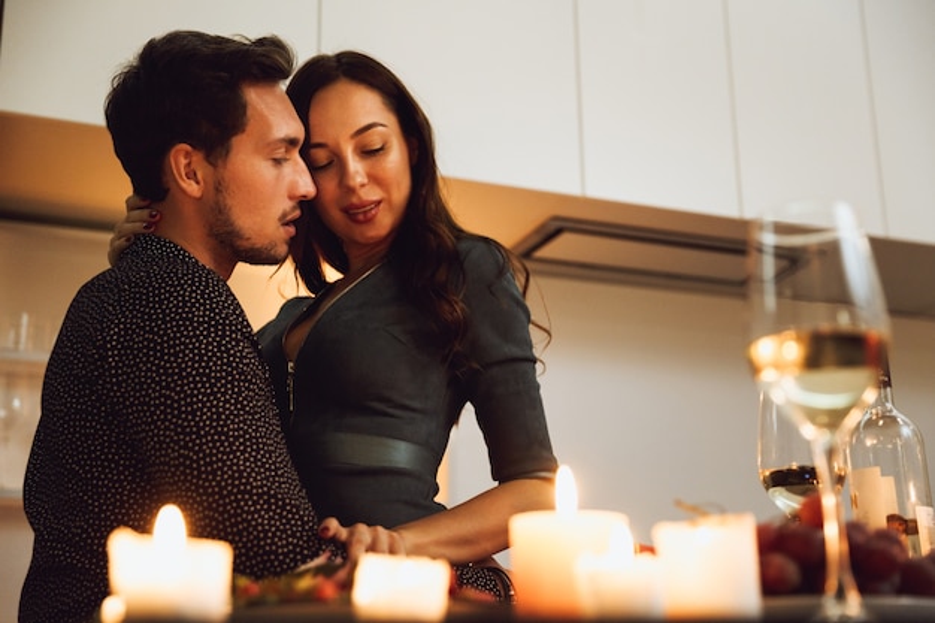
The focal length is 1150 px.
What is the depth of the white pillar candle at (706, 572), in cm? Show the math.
Endpoints: (655, 554), (758, 554)
Actual size ≈ 5.2 cm
Size in pixels = 758 - 655 = 103 px
Depth = focal length * actual size / size in pixels = 1150 * 5.2 / 103 = 58.1 cm
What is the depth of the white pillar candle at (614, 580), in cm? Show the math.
Endpoints: (576, 584), (660, 584)
Actual size ≈ 3.9 cm
Size in pixels = 660 - 576 = 84 px
Depth = focal length * actual size / size in pixels = 1150 * 3.9 / 84 = 53.4 cm
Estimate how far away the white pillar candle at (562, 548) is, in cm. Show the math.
Endpoints: (610, 511), (521, 613)
Actual size ≈ 7.7 cm
Size in pixels = sqrt((610 - 521)^2 + (613 - 511)^2) = 135 px
Depth = focal length * actual size / size in pixels = 1150 * 7.7 / 135 = 65.6 cm
